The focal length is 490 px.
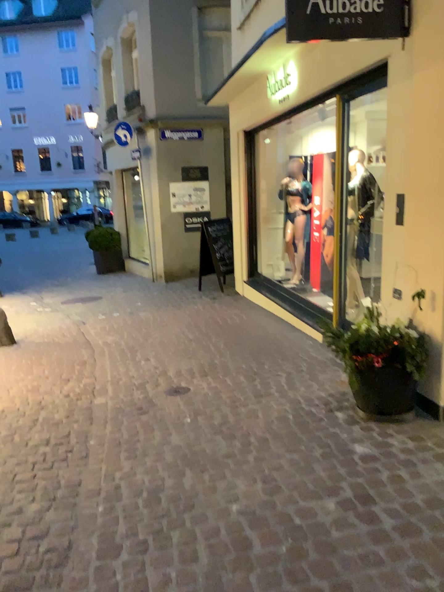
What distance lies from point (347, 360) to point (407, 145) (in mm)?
1385

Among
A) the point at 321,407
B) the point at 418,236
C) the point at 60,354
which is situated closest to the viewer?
the point at 418,236

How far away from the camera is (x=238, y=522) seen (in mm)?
2098

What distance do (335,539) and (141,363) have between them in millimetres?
2879

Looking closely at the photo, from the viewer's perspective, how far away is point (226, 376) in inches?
158

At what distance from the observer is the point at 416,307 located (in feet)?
10.3

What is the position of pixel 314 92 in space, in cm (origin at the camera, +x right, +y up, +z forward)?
(85, 180, 448)

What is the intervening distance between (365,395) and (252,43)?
3.61 m

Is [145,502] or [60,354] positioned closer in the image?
[145,502]

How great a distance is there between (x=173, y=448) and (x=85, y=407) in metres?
1.00

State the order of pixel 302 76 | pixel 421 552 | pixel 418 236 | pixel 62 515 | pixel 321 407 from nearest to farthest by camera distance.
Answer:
pixel 421 552
pixel 62 515
pixel 418 236
pixel 321 407
pixel 302 76

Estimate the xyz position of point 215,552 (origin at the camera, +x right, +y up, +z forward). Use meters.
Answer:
(-0.02, -1.03, 1.92)

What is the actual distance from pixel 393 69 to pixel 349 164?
3.81 feet

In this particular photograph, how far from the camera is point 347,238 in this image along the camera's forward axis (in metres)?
4.38

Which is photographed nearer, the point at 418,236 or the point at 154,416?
the point at 418,236

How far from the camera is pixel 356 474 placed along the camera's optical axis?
2414 mm

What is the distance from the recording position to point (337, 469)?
247cm

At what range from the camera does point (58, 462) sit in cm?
275

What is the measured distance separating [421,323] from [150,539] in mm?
2059

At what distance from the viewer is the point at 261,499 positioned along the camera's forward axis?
7.41ft

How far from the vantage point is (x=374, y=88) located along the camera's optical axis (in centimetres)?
359

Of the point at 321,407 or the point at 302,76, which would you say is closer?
the point at 321,407

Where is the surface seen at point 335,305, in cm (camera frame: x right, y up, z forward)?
(108, -15, 463)
